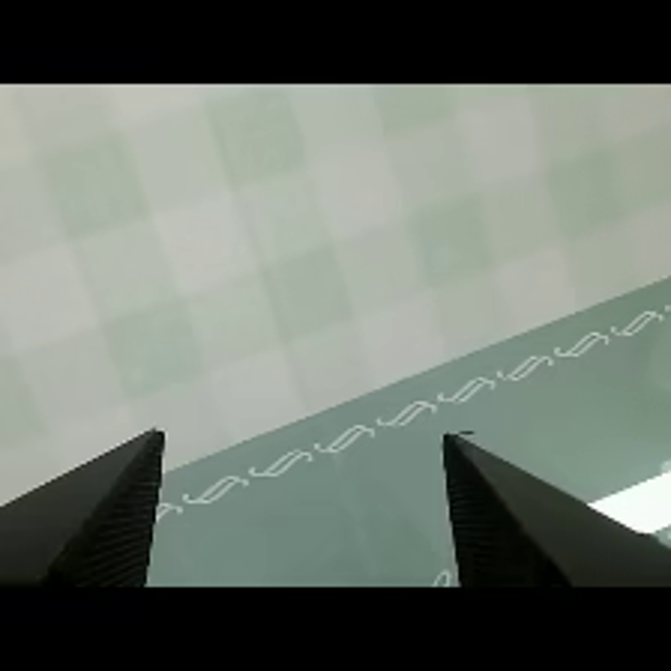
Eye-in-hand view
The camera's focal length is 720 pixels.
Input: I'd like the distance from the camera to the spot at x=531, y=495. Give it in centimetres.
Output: 9.2
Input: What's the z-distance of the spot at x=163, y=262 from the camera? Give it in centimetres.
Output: 32.9
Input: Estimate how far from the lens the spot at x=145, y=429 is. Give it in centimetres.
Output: 33.9
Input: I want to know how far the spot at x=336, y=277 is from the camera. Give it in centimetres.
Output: 34.9
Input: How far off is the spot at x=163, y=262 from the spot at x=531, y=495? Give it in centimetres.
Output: 26.3
